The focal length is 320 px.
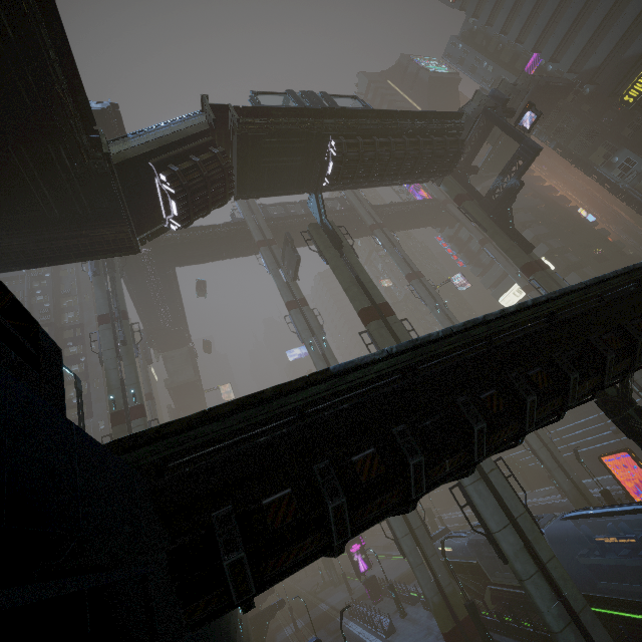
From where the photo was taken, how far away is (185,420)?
11.5ft

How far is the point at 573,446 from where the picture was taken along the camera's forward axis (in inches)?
1513

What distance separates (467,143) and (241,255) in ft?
93.7

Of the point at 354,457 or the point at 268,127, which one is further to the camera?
the point at 268,127

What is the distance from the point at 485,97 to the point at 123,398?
38702 millimetres

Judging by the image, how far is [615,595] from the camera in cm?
1494

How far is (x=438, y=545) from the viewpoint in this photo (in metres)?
27.0

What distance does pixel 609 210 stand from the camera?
217ft

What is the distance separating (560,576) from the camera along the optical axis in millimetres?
13555

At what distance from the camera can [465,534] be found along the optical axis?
24.2 metres

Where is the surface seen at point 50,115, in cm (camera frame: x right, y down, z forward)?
(-996, -756, 1183)

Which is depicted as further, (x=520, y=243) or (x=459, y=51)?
(x=459, y=51)

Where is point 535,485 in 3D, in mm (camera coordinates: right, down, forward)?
(29773, 22801, 44625)

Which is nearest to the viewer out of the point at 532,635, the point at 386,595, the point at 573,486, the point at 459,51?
the point at 532,635

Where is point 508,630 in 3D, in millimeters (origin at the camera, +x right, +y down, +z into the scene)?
(10937, 18091, 18766)

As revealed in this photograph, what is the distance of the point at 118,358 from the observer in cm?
2533

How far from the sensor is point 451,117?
24578mm

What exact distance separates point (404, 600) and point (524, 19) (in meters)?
67.9

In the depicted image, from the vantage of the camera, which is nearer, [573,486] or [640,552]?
[640,552]

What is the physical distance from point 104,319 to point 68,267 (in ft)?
113

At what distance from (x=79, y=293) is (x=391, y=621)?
2235 inches

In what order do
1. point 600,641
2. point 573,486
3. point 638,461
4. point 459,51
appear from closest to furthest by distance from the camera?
point 600,641 → point 638,461 → point 573,486 → point 459,51

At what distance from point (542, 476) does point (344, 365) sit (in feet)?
174
